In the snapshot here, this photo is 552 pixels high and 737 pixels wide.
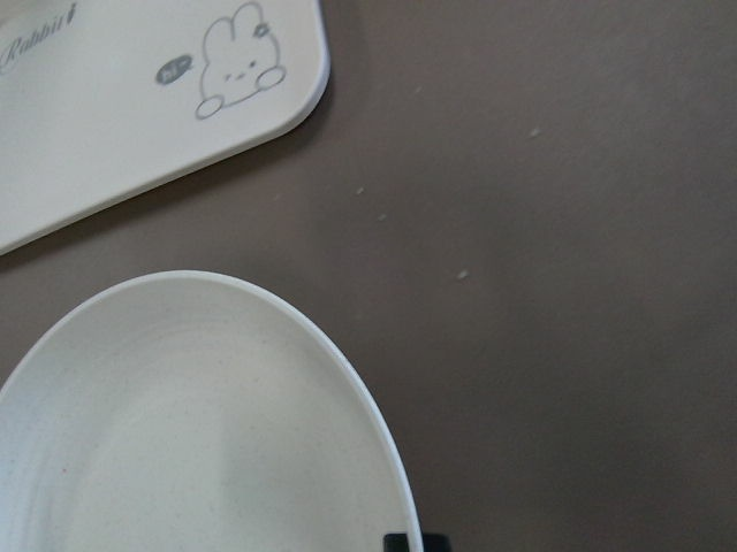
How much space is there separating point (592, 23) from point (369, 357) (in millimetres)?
166

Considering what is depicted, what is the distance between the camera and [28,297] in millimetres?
330

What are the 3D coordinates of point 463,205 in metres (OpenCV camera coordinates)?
(0.039, -0.029, 0.223)

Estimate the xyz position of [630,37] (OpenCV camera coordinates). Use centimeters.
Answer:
(10.3, -9.4, 21.0)

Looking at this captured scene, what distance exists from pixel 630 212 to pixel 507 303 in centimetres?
5.5

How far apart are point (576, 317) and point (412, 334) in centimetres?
6.4

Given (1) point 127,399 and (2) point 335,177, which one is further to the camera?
(2) point 335,177

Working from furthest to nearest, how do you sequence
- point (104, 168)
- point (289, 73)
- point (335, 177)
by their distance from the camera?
point (104, 168)
point (289, 73)
point (335, 177)

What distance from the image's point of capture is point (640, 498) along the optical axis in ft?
0.570

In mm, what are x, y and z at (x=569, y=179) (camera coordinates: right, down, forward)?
(78, -37, 207)

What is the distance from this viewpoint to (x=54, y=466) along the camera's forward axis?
221mm

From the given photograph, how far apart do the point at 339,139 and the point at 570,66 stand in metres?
0.107

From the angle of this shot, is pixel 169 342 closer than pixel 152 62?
Yes

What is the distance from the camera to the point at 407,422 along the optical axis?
21.2 centimetres

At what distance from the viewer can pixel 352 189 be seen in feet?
0.814

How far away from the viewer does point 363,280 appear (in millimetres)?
235

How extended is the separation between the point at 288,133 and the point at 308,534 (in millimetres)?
185

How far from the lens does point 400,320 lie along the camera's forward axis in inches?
8.80

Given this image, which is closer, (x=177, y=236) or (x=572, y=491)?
(x=572, y=491)

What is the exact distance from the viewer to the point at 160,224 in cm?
29.6

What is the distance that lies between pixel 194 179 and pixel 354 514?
19.6 cm

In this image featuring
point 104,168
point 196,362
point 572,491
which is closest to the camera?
point 572,491

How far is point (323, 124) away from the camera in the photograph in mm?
264
